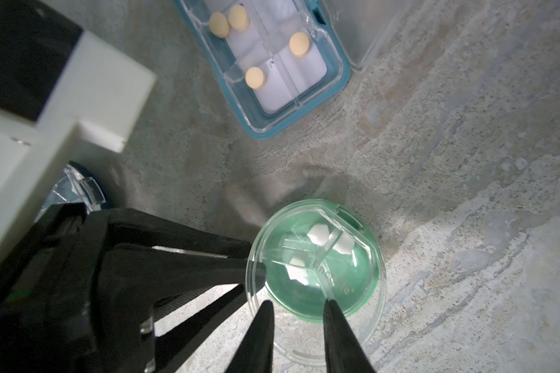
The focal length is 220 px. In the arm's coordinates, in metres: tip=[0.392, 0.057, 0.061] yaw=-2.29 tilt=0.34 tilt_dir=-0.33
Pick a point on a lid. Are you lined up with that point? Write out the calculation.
Lid: at (317, 250)
Going straight down, the gripper lands at: (304, 260)
Error right in the image ≈ 0.008 m
Error up in the image ≈ 0.007 m
Image right, in the arm's axes = (cos(yaw), sin(yaw)) = (cos(-2.29), sin(-2.29)) = (-0.659, -0.752)
Image up, in the arm's axes = (-sin(yaw), cos(yaw)) = (0.752, -0.659)
Move = error right * image right + error up * image up = 0.008 * (-0.659, -0.752) + 0.007 * (0.752, -0.659) = (0.000, -0.011) m
Target = tip + move = (0.392, 0.057) + (0.000, -0.011) = (0.392, 0.046) m
Length of the move = sqrt(0.000^2 + (-0.011)^2) = 0.011 m
Lined up (within 0.02 m)? 0.011 < 0.02, so yes
